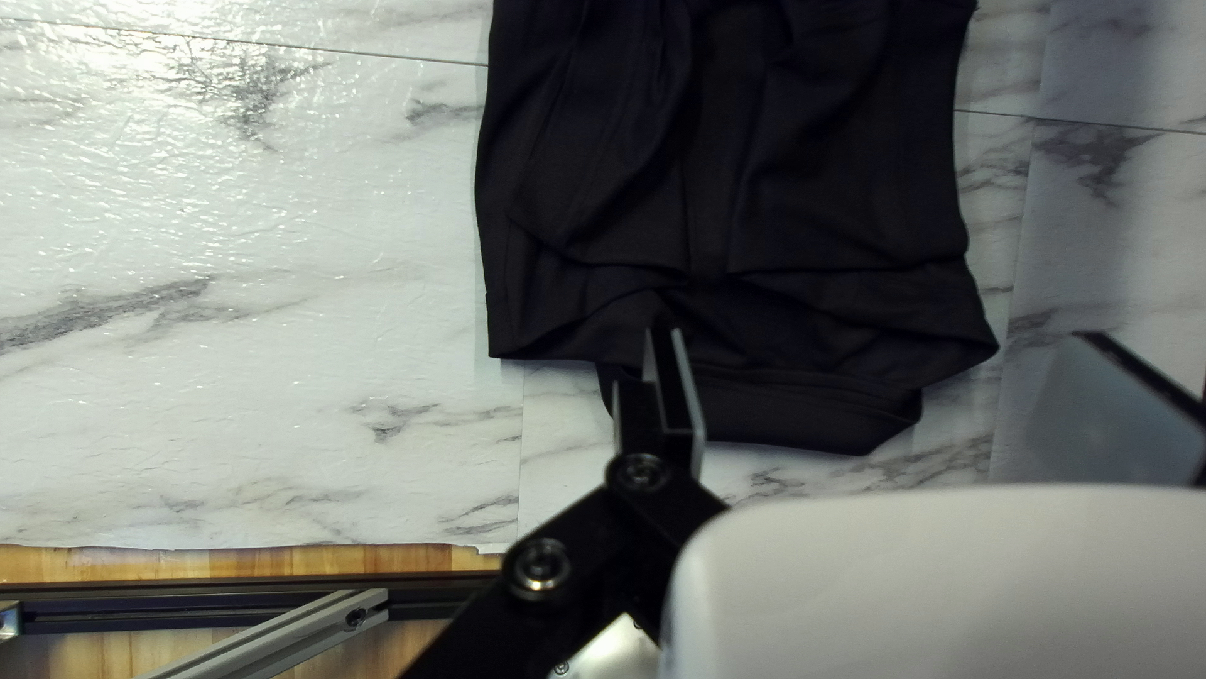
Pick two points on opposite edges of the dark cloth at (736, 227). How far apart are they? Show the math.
Actual size ~ 27.8 cm
Edges: (479, 227), (965, 227)
Size in the image = 965 - 479 = 486 px
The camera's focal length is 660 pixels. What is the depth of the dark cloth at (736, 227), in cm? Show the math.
Depth = focal length * actual size / size in the image = 660 * 27.8 / 486 = 37.8 cm
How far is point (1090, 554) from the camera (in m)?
0.071
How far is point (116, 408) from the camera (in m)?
0.354
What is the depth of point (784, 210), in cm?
37.1
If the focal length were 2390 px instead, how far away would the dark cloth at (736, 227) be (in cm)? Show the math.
Depth = focal length * actual size / size in the image = 2390 * 27.8 / 486 = 136.7 cm
